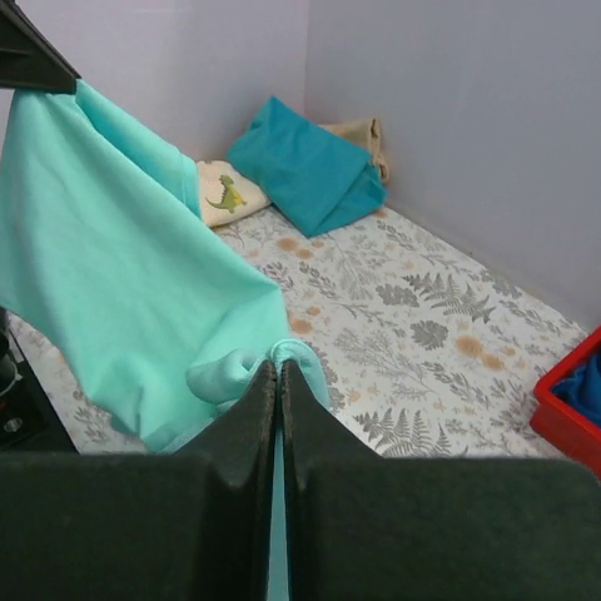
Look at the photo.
### How long would a straight line from the fabric at x=322, y=180 to the cream dinosaur-print t-shirt at x=229, y=197 be, in m?
0.175

### The fabric at x=322, y=180 less wide than 0.07 meters?
no

### depth of the fabric at x=322, y=180
[m]
0.919

### How long is the fabric at x=322, y=180 in reality, in m?
0.300

